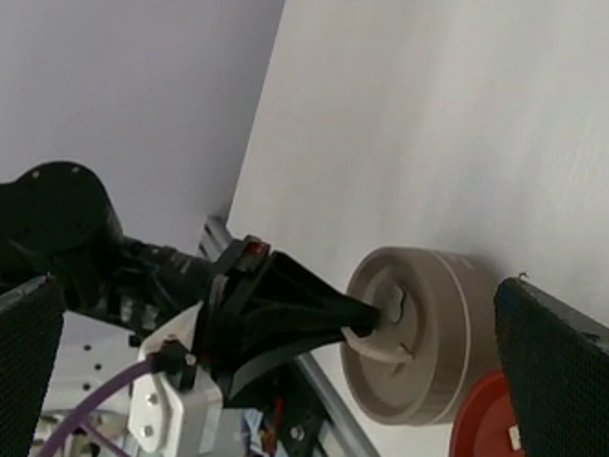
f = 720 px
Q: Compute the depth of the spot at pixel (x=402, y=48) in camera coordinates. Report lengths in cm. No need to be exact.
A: 60 centimetres.
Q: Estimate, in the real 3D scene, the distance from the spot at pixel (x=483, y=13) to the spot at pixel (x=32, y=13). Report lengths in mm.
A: 525 millimetres.
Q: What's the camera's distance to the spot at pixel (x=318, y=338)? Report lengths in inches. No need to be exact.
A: 18 inches.
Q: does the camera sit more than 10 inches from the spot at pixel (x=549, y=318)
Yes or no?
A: No.
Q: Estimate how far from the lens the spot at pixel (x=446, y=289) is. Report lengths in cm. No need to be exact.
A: 45 centimetres.
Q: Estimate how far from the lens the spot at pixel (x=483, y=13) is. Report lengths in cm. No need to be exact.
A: 51 centimetres.
